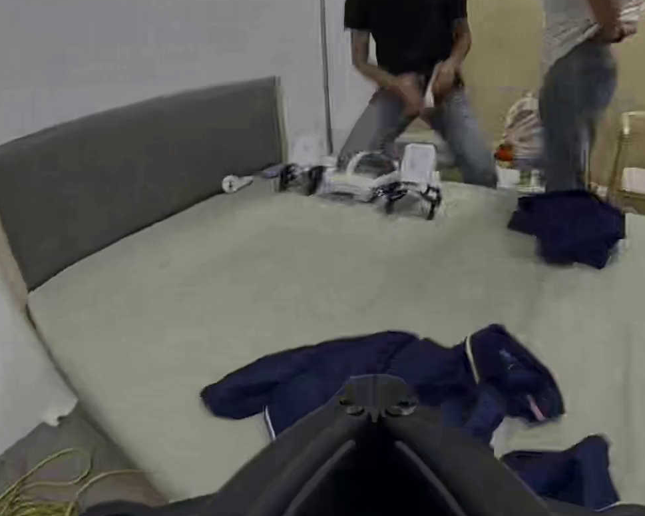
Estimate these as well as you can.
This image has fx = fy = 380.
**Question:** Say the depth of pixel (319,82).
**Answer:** Roughly 174.7 cm from the viewpoint.

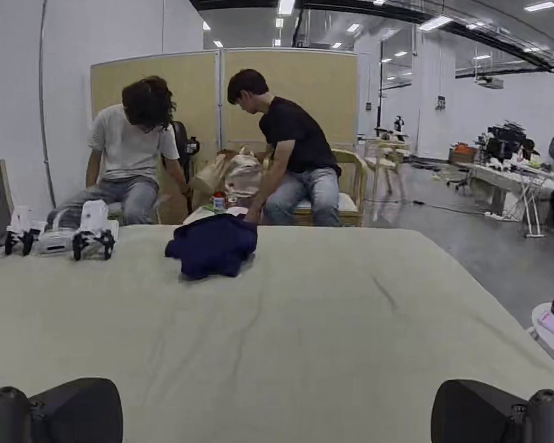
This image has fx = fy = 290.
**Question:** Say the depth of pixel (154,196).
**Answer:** Roughly 149.0 cm from the viewpoint.

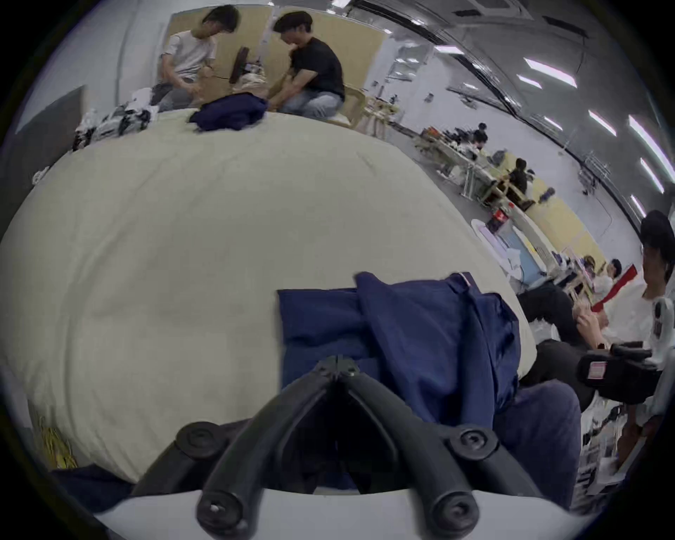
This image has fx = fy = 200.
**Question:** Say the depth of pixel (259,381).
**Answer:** Roughly 14.1 cm from the viewpoint.

